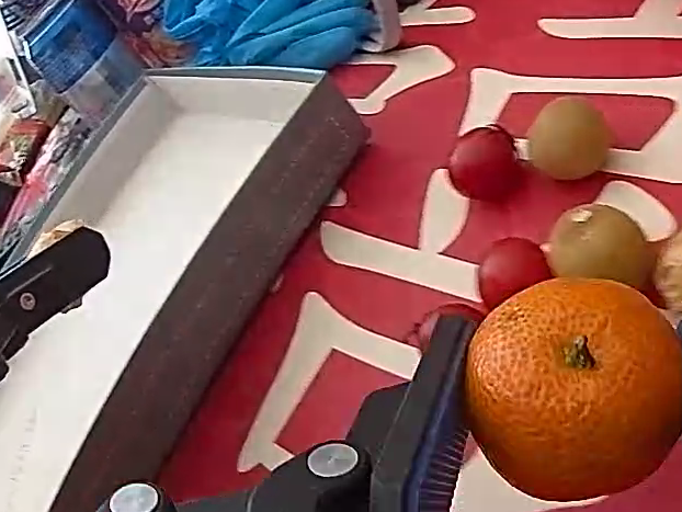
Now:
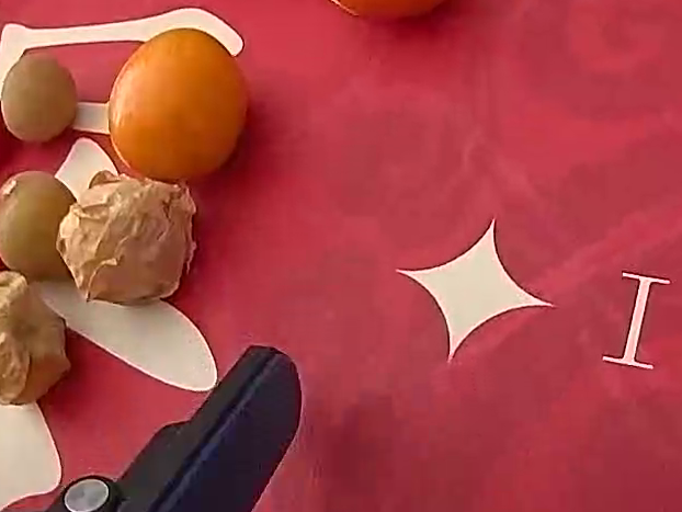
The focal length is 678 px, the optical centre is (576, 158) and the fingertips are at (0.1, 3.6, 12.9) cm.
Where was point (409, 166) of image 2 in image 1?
out of view
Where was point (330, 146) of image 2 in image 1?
out of view
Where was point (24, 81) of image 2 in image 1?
[569, 120]
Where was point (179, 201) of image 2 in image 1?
out of view
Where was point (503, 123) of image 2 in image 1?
out of view
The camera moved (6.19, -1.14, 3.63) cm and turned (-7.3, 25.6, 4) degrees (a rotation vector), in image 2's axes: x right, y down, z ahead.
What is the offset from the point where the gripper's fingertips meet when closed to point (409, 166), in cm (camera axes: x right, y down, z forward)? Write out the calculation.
In image 1: out of view, so can't triangulate
Depth by eye ≈ 14.5 cm
Right of the camera = (x - centre x) · depth / focal length = (409 - 576) · 14.5 / 678 = -3.6 cm
Down from the camera = (y - centre y) · depth / focal length = (166 - 158) · 14.5 / 678 = 0.2 cm
Offset = (right, down, depth) - fingertips = (-3.6, 0.2, 14.5) - (0.1, 3.6, 12.9) = (-3.7, -3.4, 1.6) cm
Between the fingers? no
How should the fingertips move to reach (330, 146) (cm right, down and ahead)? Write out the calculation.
In image 1: out of view, so can't triangulate
Depth by eye ≈ 14.9 cm
Right of the camera ≈ -5.7 cm
Down from the camera ≈ -0.3 cm
Offset = (right, down, depth) - fingertips = (-5.7, -0.3, 14.9) - (0.1, 3.6, 12.9) = (-5.8, -3.9, 2.0) cm
Between the fingers? no
